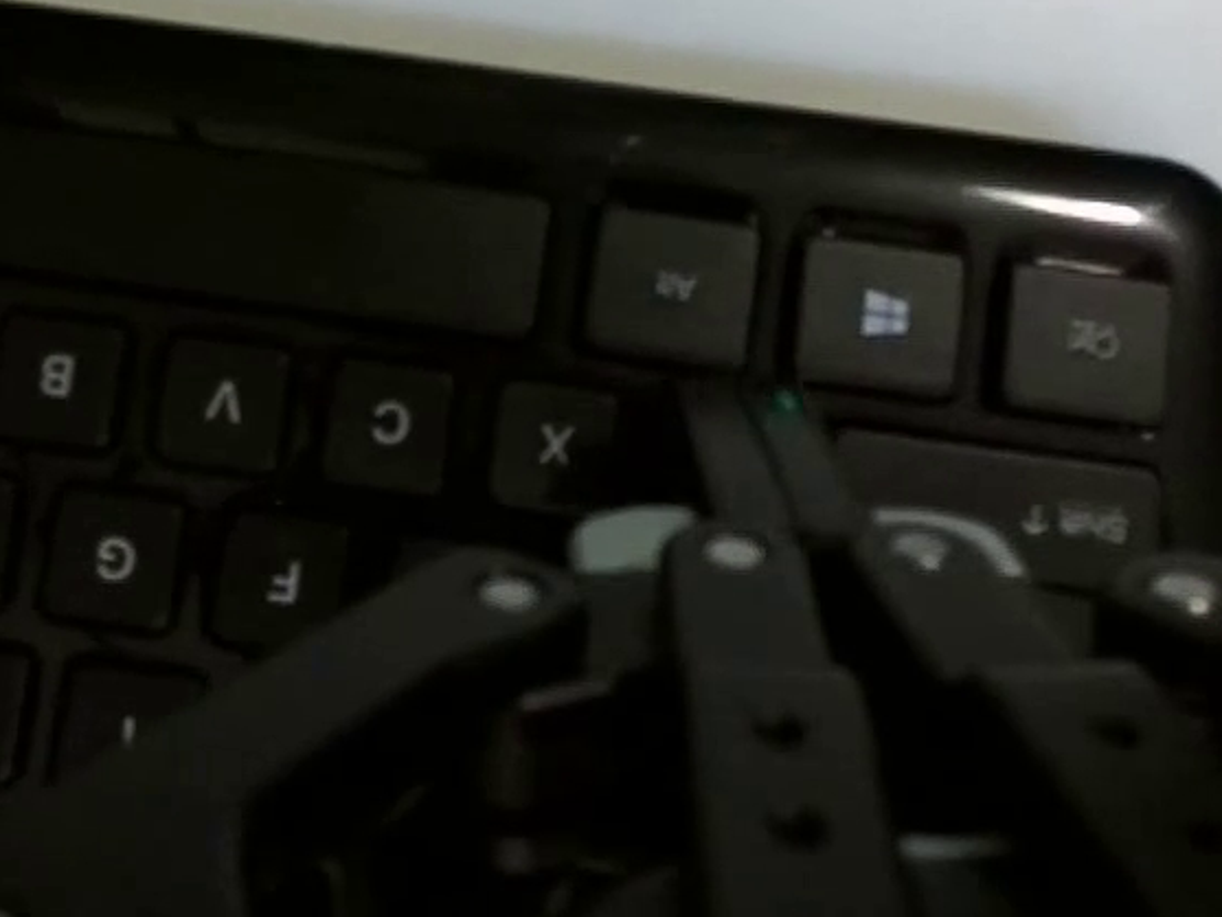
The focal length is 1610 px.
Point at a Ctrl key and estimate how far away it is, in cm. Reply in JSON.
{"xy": [1089, 345], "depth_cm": 18.2}
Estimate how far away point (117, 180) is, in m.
0.18
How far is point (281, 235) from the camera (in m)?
0.18
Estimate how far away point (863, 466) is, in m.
0.18
